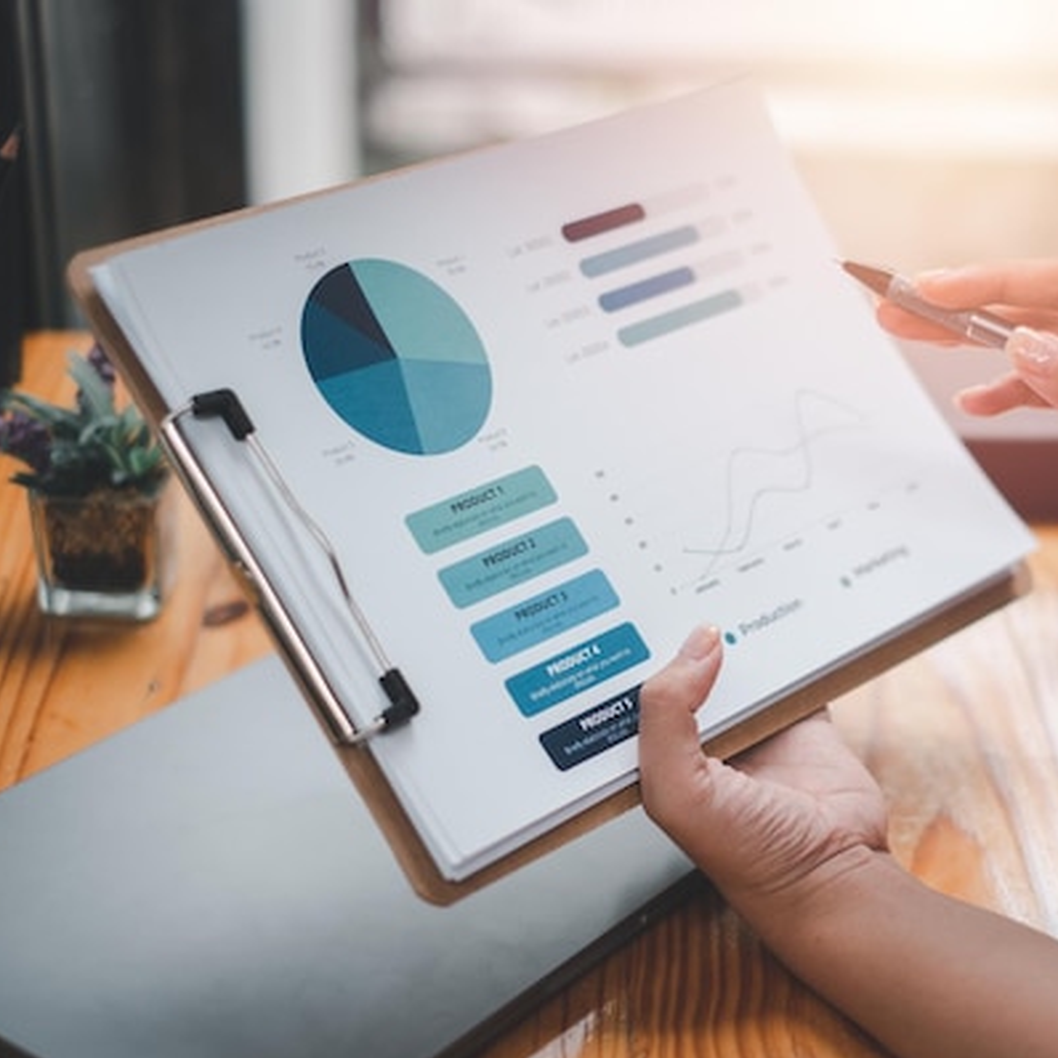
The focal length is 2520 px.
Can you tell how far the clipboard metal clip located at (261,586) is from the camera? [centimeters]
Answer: Approximately 76.9 centimeters.
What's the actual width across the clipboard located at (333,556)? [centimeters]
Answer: Approximately 23.7 centimeters.
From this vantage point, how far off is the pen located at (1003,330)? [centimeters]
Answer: Approximately 90.3 centimeters.
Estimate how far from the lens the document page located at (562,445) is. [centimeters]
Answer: Approximately 84.0 centimeters.
